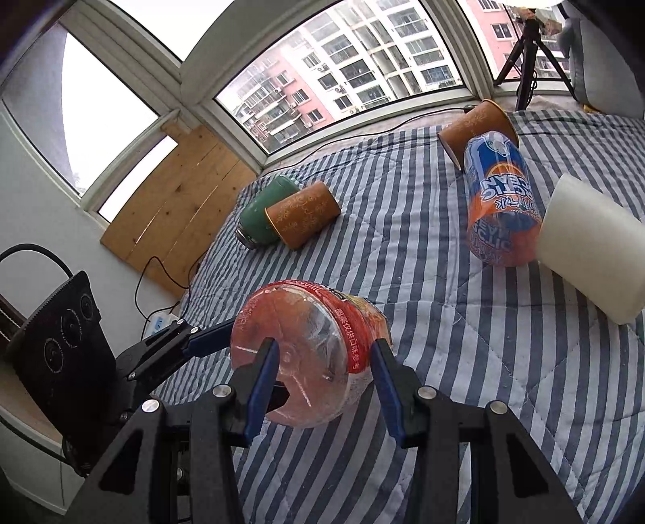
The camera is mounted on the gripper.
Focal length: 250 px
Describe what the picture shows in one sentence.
A black gripper reaches toward a clear plastic container with a red label on a striped quilted cloth, with brown cups, a blue and orange can and a white cylinder lying nearby, and buildings visible through the windows.
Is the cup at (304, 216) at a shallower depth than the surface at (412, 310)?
no
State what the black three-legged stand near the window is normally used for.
It is used to hold a camera or similar device steady.
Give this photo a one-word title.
Gripper
